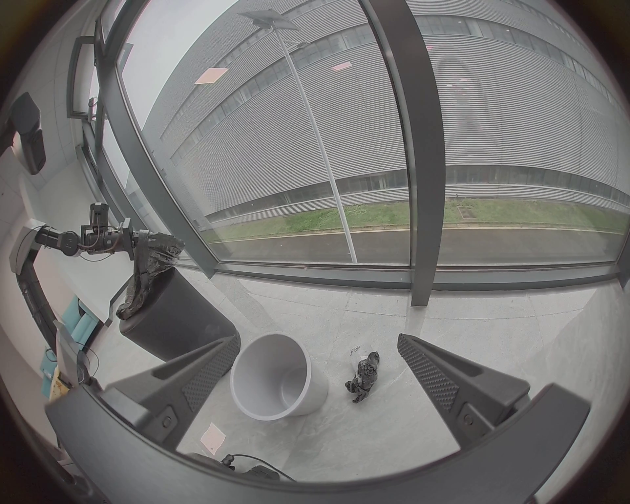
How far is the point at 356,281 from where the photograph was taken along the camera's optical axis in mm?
740

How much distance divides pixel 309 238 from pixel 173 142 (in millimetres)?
937

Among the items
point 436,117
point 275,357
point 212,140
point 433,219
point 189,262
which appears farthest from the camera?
point 189,262

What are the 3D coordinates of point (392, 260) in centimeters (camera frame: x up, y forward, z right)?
(-3.2, 69.4, 33.3)

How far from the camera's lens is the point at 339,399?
0.434 metres

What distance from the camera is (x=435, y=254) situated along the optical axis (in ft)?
1.346

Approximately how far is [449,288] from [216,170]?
115.9 cm

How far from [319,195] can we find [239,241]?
2.120ft

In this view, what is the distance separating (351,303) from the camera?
0.704m

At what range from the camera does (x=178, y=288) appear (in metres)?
0.503

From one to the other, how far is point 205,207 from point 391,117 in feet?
3.440

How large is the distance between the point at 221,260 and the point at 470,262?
5.224 ft

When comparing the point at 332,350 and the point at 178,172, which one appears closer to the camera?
the point at 332,350

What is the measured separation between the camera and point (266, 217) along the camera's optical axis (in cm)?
80.2

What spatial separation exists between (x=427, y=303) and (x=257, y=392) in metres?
0.652

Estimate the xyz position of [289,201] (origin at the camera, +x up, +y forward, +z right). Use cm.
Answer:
(21.5, 69.4, -10.5)

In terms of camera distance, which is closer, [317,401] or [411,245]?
[317,401]

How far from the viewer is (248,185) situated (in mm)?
713

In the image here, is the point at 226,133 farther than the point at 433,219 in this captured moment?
Yes

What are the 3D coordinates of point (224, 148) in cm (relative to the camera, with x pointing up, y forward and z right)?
(45.0, 61.5, -39.0)

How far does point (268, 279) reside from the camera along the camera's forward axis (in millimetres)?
1020

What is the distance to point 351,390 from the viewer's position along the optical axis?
399mm

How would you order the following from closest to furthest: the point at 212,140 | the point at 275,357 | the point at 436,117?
the point at 436,117, the point at 275,357, the point at 212,140
